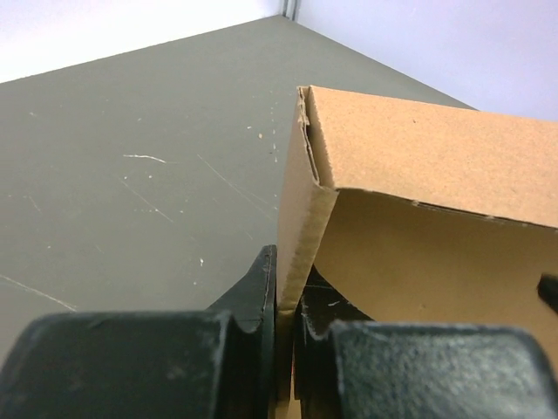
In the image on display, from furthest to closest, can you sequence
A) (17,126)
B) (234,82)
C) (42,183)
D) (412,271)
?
(234,82) → (17,126) → (42,183) → (412,271)

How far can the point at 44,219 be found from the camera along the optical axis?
26.6cm

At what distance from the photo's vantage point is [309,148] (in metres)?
0.085

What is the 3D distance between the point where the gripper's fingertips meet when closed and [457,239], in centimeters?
8.1

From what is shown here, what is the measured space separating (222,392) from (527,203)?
79 millimetres

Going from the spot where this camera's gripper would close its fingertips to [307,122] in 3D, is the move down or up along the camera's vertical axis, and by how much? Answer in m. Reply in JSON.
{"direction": "up", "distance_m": 0.044}

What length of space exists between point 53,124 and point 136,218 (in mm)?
158

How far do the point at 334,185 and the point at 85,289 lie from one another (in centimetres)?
23.0

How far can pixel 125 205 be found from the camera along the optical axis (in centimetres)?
28.8

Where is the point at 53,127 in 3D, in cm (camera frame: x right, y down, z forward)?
(-23.2, -8.4, 34.0)

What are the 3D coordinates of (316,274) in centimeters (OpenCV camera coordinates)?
(1.1, 2.0, 10.7)

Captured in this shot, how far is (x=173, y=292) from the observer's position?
9.59 inches

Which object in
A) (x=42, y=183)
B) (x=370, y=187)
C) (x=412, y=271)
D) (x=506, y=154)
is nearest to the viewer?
(x=370, y=187)

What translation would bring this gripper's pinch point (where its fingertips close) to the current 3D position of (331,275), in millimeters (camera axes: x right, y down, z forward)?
(23, 13, 18)

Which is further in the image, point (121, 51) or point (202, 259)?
point (121, 51)

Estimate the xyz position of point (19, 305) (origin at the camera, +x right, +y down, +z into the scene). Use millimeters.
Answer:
(-173, 62, 221)

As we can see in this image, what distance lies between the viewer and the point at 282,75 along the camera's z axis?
0.488m

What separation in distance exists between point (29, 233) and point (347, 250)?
0.795ft

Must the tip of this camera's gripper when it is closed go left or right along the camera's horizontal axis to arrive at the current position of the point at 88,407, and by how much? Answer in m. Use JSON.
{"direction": "left", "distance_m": 0.018}

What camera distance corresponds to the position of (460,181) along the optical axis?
3.16 inches

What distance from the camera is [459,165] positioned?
86mm

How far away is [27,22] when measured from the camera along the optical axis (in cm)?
37.9

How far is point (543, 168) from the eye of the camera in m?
0.093

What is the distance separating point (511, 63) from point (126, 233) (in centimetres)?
57.5

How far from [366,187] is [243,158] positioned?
0.960ft

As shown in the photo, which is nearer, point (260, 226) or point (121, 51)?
point (260, 226)

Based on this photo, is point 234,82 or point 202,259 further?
point 234,82
